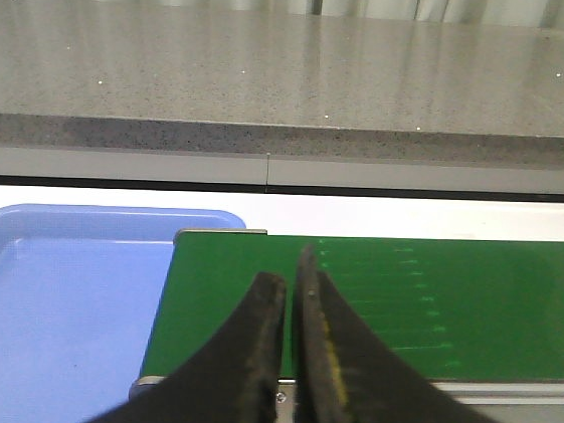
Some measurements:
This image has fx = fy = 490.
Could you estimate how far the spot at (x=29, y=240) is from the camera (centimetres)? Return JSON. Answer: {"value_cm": 51.6}
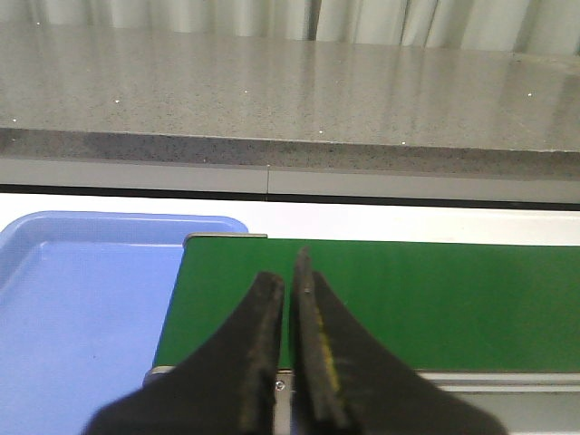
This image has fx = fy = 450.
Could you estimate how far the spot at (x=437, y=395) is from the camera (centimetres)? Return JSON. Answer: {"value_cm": 6.0}
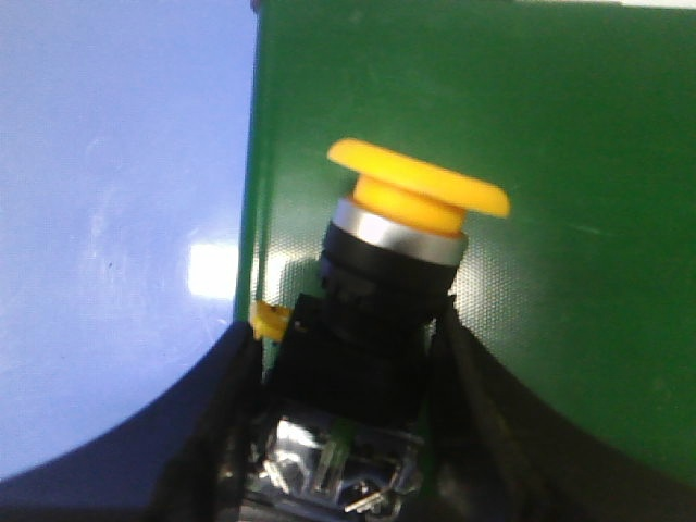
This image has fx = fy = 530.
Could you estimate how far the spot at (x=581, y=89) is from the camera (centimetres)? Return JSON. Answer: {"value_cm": 15.1}
